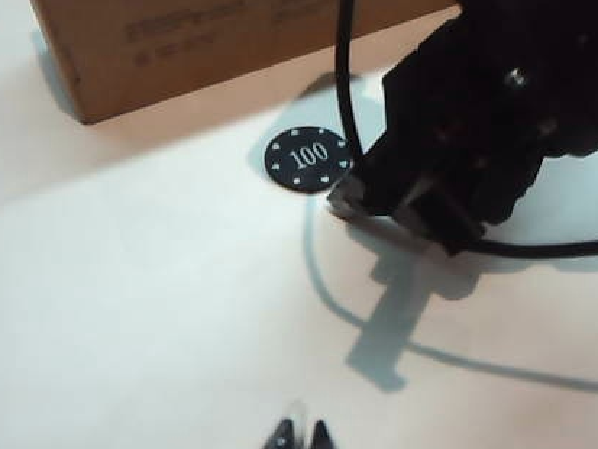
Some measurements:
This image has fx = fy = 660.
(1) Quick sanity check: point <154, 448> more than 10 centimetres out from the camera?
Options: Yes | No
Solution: Yes
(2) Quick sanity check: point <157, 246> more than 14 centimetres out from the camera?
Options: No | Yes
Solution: Yes
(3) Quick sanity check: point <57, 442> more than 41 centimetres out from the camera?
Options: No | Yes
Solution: No
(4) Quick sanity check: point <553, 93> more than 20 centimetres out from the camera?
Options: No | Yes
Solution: No
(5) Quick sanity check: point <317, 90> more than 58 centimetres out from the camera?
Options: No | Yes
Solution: No
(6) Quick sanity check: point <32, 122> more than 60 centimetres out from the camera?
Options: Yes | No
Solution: No
